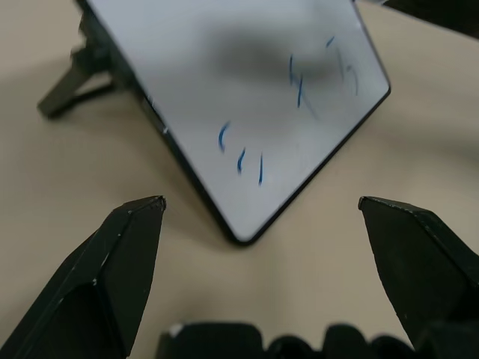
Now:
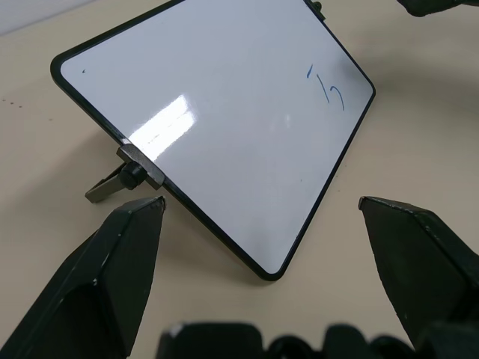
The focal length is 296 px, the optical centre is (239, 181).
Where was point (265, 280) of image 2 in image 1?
[235, 244]
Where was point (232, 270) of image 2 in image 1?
[196, 227]
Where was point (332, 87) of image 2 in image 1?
[350, 67]
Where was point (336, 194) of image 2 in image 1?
[332, 175]
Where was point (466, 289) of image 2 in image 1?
on the gripper
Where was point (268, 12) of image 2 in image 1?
out of view
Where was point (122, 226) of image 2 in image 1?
on the gripper
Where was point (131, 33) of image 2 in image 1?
out of view
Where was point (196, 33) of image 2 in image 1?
out of view
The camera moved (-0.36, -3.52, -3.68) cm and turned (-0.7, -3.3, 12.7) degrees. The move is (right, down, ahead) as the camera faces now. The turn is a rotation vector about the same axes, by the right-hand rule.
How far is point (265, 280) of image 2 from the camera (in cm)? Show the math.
In image 1: (235, 244)
Lens distortion: small
With the camera's turn undone = (235, 244) rotated by (0.7, 3.3, -12.7) degrees = (265, 238)
Parallax in y = 238 - 280 = -42 px
Pixels from centre = 238 - 181 = 57 px
Depth = (focal length × move down - pixels from centre × move ahead) / parallax = (296 × (-3.52) - 57 × (-3.68)) / (-42) = (-1041.92 - (-209.76)) / (-42) = -832.16 / (-42) = 19.8 cm
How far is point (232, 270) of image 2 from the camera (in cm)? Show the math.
In image 1: (196, 227)
Lens distortion: small
With the camera's turn undone = (196, 227) rotated by (0.7, 3.3, -12.7) degrees = (224, 229)
Parallax in y = 229 - 270 = -41 px
Pixels from centre = 229 - 181 = 48 px
Depth = (focal length × move down - pixels from centre × move ahead) / parallax = (296 × (-3.52) - 48 × (-3.68)) / (-41) = (-1041.92 - (-176.64)) / (-41) = -865.28 / (-41) = 21.1 cm
